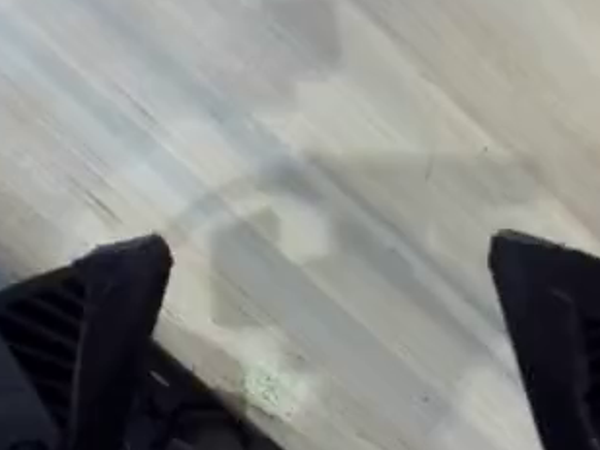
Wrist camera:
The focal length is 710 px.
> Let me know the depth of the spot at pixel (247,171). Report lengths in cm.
Around 44.7cm
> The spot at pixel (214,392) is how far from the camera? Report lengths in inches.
Around 18.5in
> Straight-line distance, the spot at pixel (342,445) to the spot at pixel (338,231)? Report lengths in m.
Around 0.144m
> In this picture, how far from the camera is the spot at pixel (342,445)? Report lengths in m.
Around 0.477m
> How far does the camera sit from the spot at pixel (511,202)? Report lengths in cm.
Around 45.3cm
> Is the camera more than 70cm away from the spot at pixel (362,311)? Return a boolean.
False
